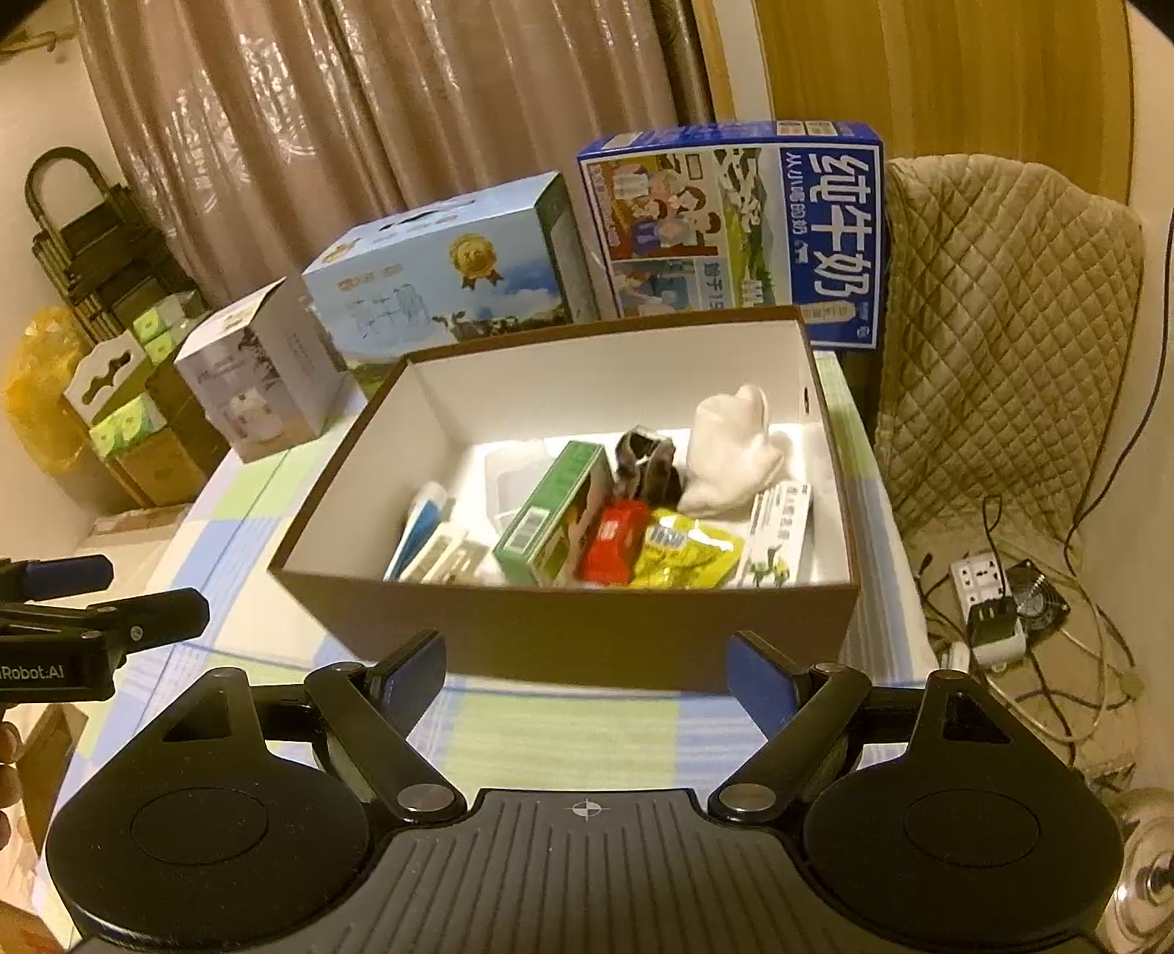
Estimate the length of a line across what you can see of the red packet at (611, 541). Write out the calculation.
True span: about 3.3 cm
Endpoints: (594, 536), (640, 550)
Span in the image = sqrt((640 - 594)^2 + (550 - 536)^2) = 48 px
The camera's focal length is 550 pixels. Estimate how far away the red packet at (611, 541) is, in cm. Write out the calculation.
Depth = focal length * true span / span in the image = 550 * 3.3 / 48 = 37.8 cm
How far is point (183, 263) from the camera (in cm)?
142.2
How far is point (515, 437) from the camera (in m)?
0.509
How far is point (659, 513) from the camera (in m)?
0.393
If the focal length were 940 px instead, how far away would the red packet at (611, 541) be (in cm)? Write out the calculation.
Depth = focal length * true span / span in the image = 940 * 3.3 / 48 = 64.6 cm
